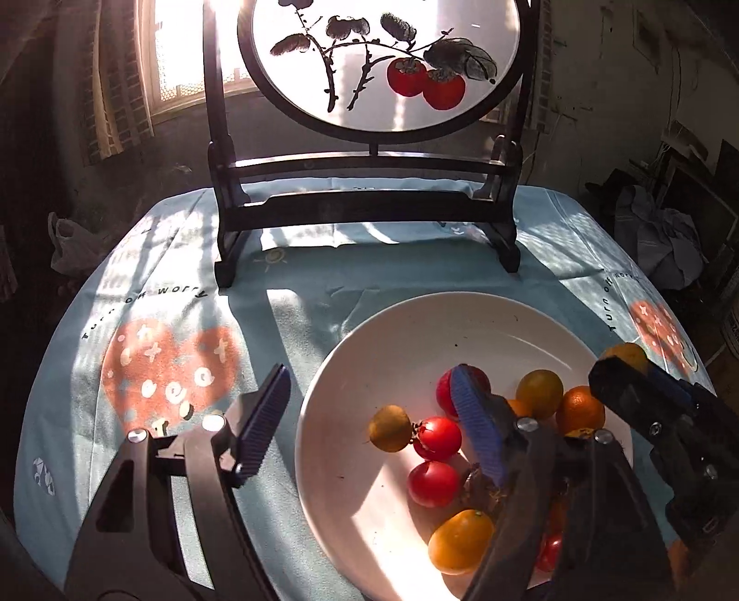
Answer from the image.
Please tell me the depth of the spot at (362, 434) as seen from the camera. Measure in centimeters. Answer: 17.5 cm
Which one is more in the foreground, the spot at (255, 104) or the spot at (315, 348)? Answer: The spot at (315, 348)
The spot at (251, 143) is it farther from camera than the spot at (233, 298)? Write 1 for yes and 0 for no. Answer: 1
